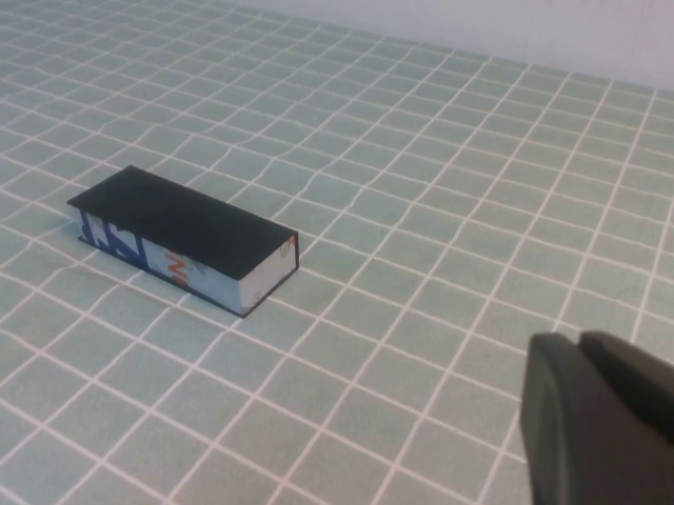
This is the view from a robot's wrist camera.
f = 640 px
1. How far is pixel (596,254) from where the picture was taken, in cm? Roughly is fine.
52cm.
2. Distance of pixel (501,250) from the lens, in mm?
527mm.
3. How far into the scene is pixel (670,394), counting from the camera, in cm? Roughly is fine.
9cm.
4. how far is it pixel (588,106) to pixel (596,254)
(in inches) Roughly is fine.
11in.
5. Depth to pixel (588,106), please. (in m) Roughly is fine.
0.73m.
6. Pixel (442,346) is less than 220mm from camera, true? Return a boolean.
False
